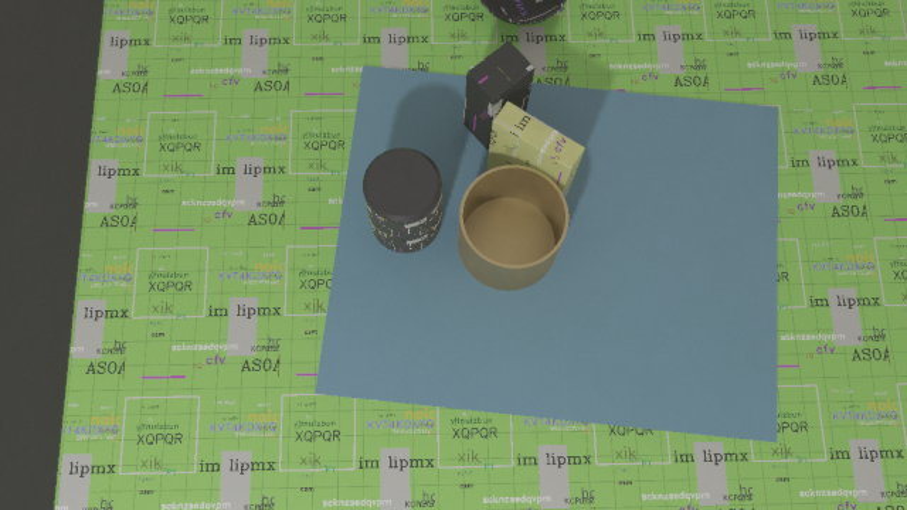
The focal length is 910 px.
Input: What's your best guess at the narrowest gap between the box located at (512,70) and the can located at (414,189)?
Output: 3 inches
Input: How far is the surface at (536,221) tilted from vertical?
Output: 89°
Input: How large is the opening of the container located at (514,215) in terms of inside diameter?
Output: 4 inches
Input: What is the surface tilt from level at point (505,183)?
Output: 90°
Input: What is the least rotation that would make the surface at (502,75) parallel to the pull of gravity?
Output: 90°
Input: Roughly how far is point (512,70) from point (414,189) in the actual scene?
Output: 6 inches
